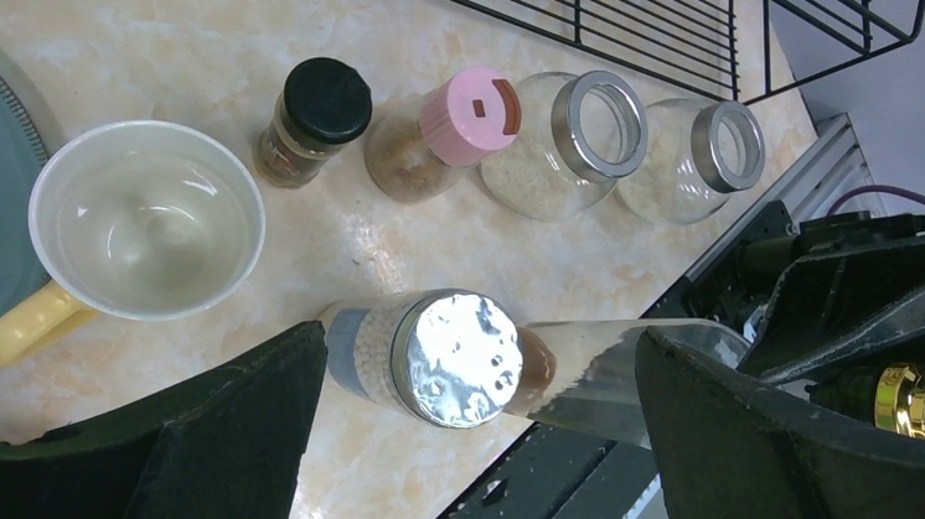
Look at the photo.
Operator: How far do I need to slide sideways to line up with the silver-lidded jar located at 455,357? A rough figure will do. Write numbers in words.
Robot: Left: eight millimetres
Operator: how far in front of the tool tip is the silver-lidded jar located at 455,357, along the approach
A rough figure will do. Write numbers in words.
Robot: Thirty-two millimetres
